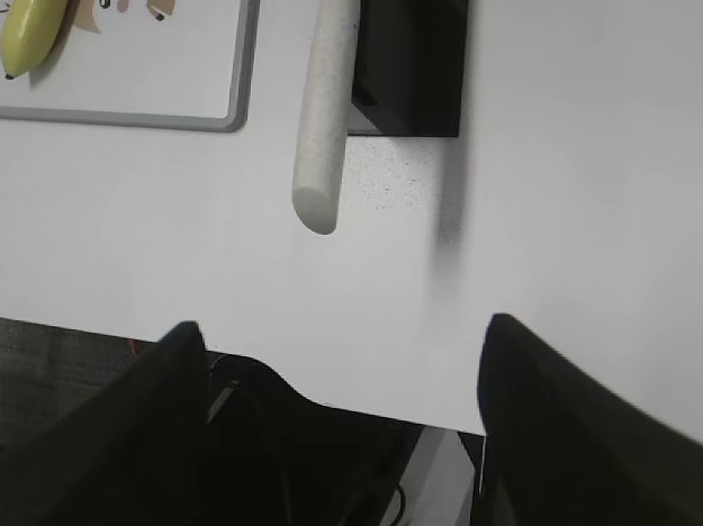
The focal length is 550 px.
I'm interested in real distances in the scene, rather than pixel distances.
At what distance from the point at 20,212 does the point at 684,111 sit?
48.6cm

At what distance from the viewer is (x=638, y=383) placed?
327mm

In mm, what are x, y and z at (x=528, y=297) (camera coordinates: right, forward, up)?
(109, 344, -21)

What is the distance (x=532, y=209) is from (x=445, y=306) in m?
0.081

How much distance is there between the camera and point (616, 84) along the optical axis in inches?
12.99

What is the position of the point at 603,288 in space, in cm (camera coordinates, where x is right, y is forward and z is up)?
(15.0, 33.2, -1.5)

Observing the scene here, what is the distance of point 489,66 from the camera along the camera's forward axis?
351mm

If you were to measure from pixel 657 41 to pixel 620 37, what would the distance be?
20mm

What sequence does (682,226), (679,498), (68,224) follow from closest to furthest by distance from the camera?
(679,498), (682,226), (68,224)

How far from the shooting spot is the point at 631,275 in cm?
32.7

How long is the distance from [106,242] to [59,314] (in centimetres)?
7.2

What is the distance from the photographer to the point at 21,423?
1440 mm

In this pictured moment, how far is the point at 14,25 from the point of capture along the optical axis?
413mm

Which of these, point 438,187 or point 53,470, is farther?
point 438,187

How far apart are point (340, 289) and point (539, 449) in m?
0.289

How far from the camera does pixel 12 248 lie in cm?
45.7

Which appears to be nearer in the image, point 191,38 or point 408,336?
point 408,336

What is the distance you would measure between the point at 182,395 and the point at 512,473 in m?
0.063

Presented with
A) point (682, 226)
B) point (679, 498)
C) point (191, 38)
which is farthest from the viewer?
point (191, 38)

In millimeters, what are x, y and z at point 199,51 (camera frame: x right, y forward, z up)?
(-112, 404, 157)

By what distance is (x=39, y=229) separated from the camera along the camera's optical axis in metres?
0.449

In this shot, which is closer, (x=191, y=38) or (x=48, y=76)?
(x=191, y=38)

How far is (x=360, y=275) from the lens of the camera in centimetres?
37.4
